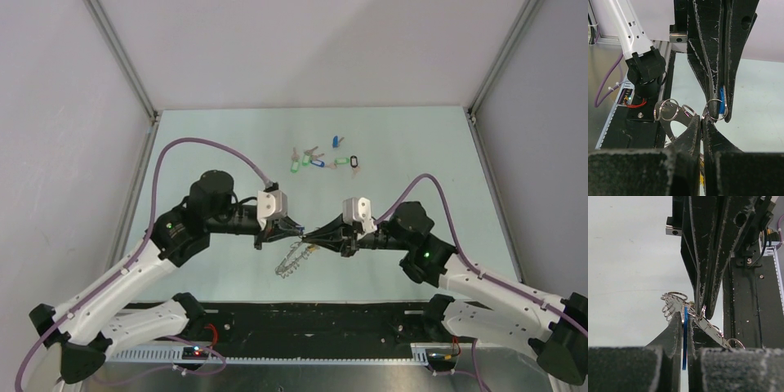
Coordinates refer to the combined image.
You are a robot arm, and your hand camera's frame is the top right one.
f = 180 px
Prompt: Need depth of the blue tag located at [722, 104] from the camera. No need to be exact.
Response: About 14 centimeters from the camera.

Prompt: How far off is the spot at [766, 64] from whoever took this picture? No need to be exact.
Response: 69 centimeters from the camera.

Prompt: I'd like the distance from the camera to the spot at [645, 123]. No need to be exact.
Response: Roughly 46 centimeters.

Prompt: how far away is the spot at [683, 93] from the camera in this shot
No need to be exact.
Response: Roughly 56 centimeters from the viewpoint.

